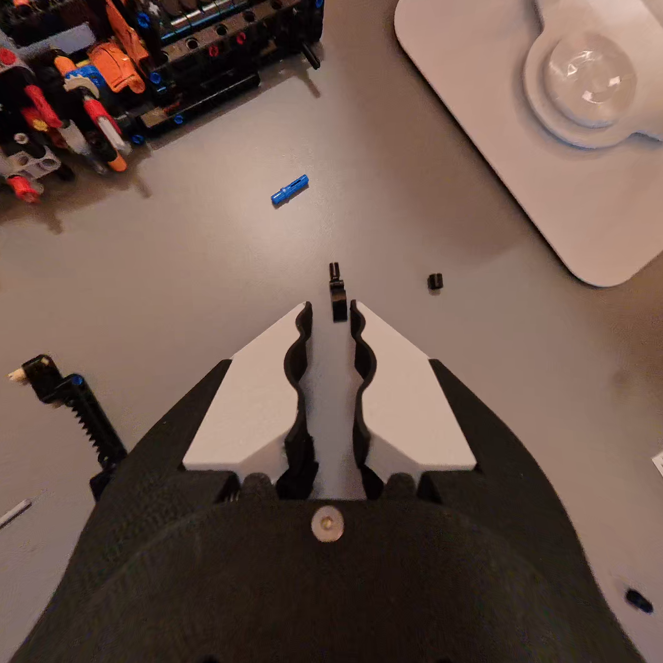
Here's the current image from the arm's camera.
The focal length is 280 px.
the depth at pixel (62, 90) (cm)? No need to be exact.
Around 13 centimeters
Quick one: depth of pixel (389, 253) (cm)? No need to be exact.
Around 16 centimeters
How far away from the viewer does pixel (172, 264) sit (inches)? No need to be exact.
Around 6 inches
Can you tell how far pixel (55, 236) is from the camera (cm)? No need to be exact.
Around 15 centimeters
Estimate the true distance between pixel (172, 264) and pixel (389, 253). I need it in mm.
Around 121 millimeters
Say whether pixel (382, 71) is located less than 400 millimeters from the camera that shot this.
Yes
